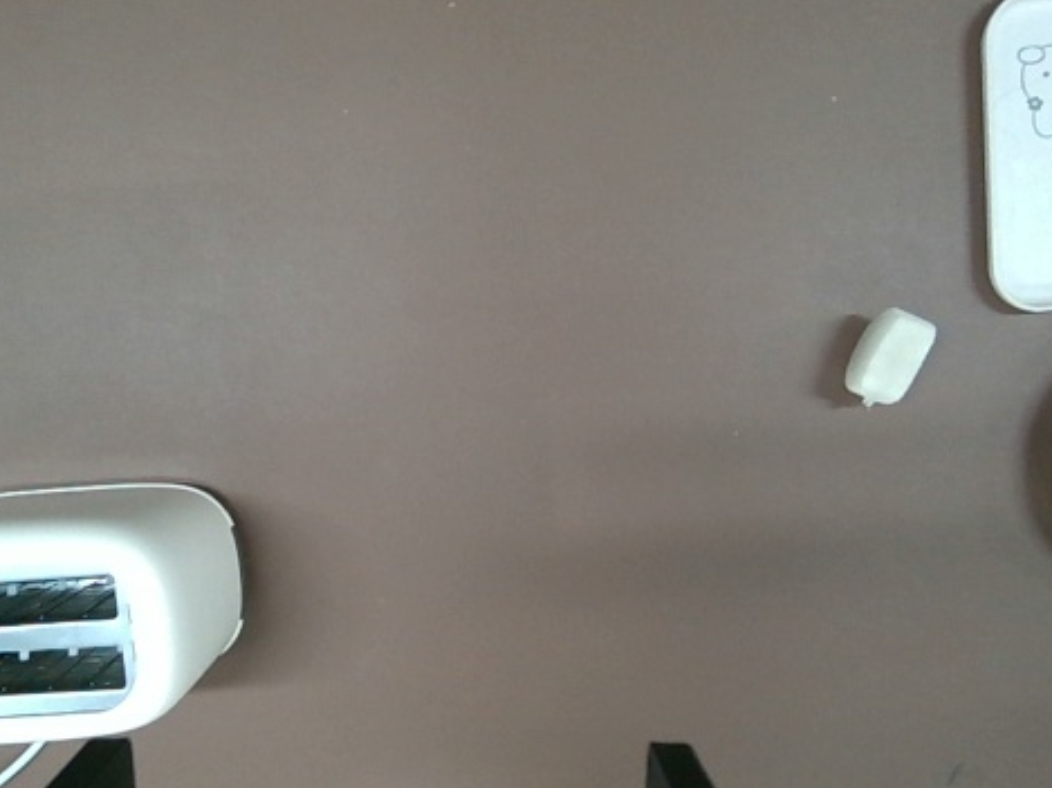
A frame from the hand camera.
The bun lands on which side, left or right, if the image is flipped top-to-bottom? right
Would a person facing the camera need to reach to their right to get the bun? no
